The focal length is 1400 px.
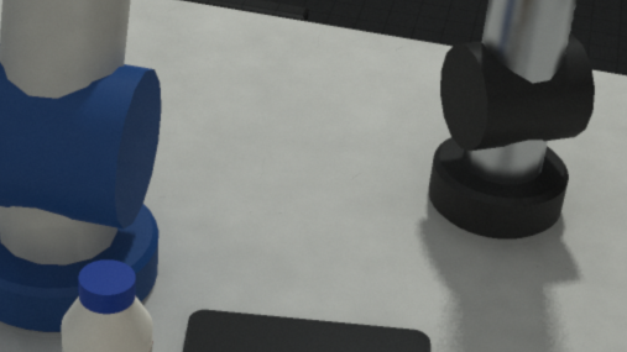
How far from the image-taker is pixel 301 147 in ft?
3.461

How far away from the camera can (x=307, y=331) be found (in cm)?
86.9

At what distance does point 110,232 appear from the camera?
87.5 cm

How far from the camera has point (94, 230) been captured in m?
0.858

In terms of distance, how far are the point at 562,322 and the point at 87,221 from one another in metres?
0.312

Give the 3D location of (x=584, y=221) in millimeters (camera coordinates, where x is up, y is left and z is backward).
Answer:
(-33, -192, -1006)

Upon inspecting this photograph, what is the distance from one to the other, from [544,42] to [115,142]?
29.4 cm

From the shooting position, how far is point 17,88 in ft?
2.652

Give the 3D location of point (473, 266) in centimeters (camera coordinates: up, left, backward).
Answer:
(-6.1, -10.8, -95.2)

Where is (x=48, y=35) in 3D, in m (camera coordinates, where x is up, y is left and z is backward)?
(0.080, 0.151, -0.795)

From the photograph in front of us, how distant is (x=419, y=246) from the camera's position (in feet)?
3.166

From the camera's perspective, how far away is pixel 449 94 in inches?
38.21

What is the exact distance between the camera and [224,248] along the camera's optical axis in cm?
94.4

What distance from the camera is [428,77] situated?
1158 mm

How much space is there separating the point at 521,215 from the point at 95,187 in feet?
1.026
